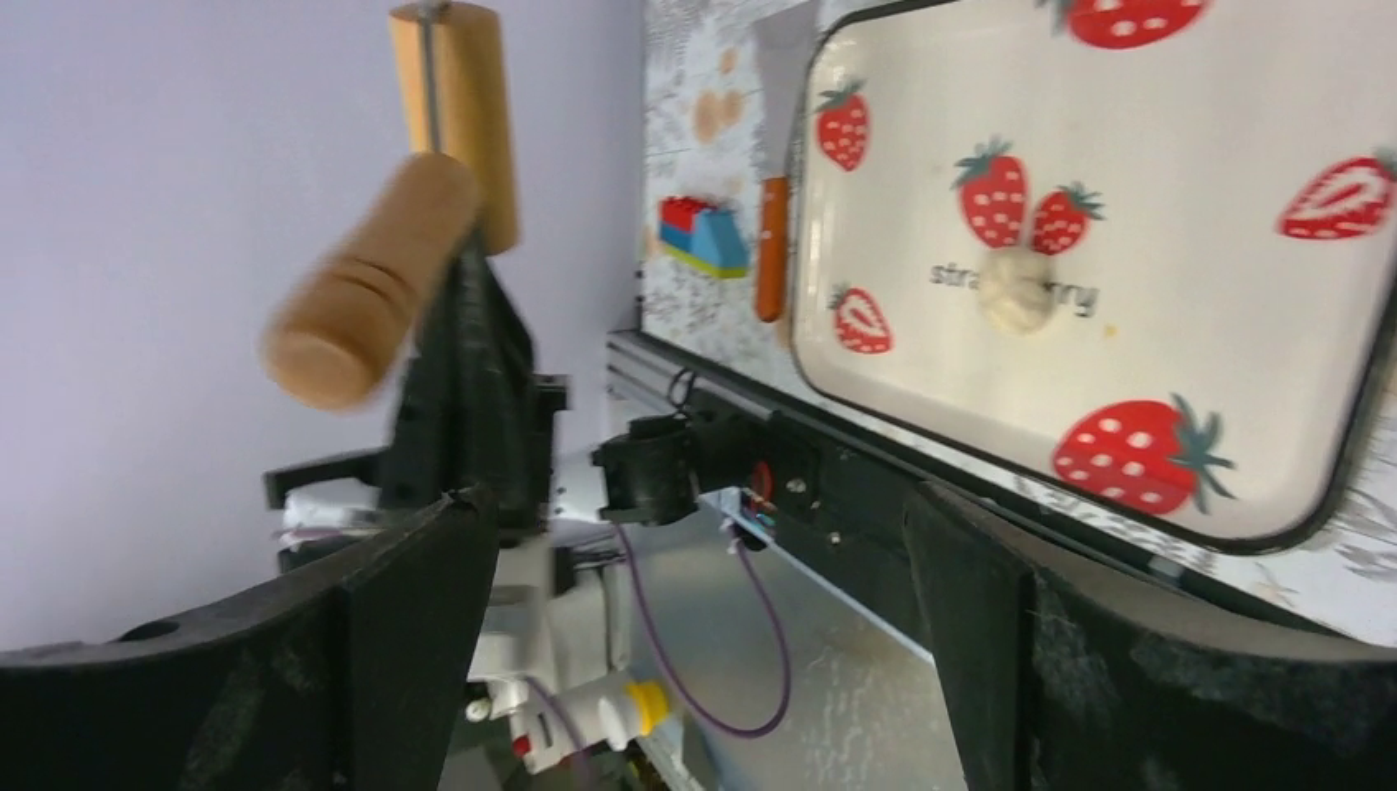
**What would you say the width of the handle @ [341, 325] is (cm)?**
3cm

**I need the width of the dough. (Unit: cm)**
4cm

**How far does the handle @ [341, 325] sit from the white strawberry-printed rectangular tray @ [1097, 226] (cm)?**
36cm

